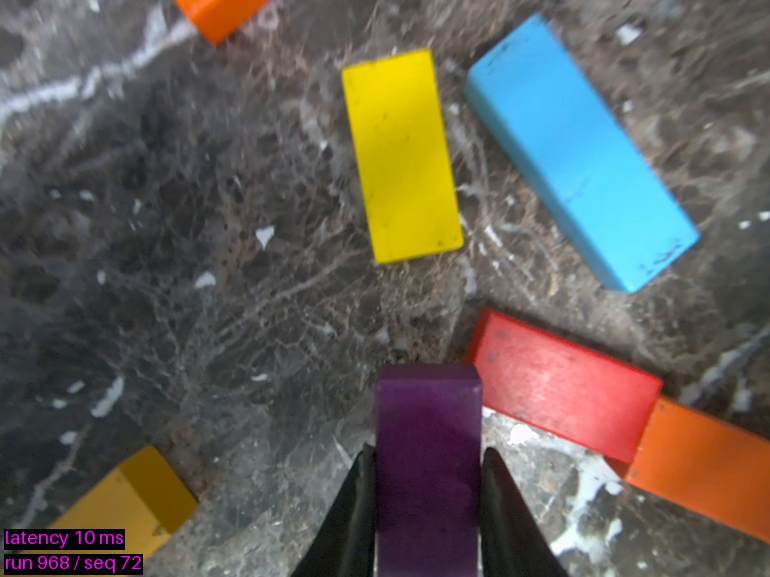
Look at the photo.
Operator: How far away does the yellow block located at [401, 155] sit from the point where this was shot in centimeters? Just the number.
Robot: 10.6
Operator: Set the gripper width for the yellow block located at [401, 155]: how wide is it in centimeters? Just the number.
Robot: 3.0
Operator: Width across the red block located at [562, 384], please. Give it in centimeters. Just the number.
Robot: 2.9
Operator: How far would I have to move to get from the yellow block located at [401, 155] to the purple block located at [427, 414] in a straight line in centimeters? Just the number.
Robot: 7.5
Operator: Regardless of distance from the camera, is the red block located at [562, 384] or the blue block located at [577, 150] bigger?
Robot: blue block
